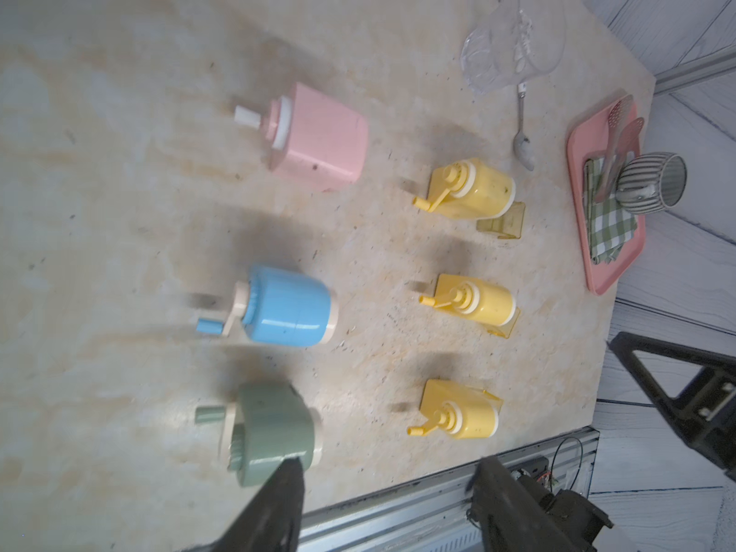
1. Depth estimate for the green-and-white checked cloth near (607, 224), please. Measure in inches. Round it. Just the number.
23
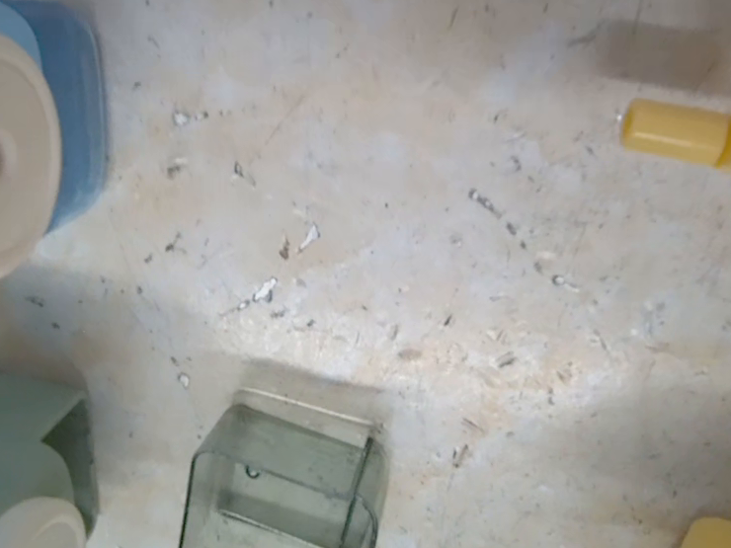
2. Depth estimate for the surface at (658, 113), please. Measure in inches. Round it. Just the number.
6
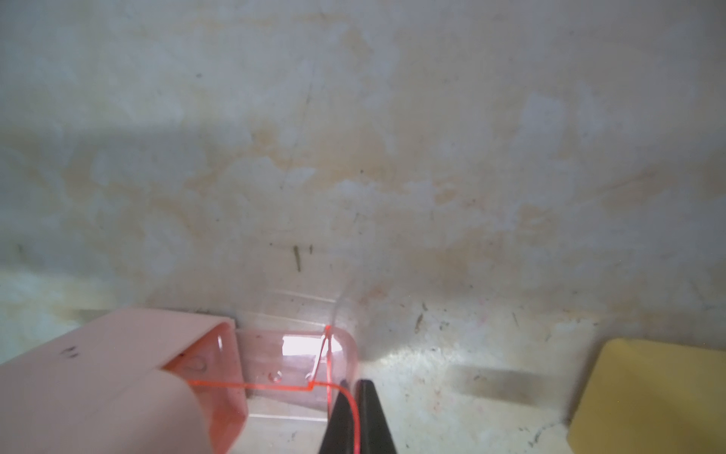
3. Depth estimate for the surface at (360, 142), please. Measure in inches. Round it. Just the number.
3
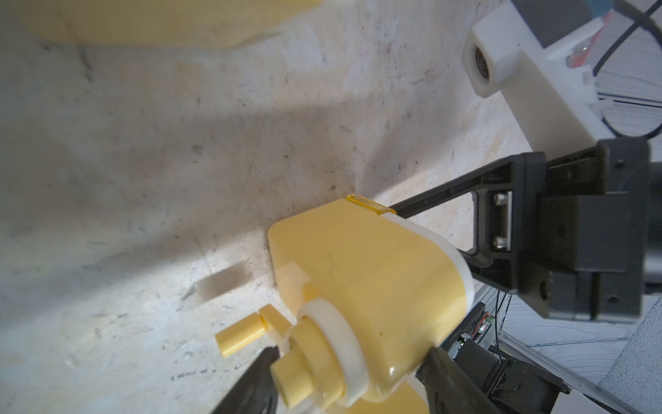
4. Depth estimate for the surface at (176, 114), please. Measure in inches. Round it. Just the number.
3
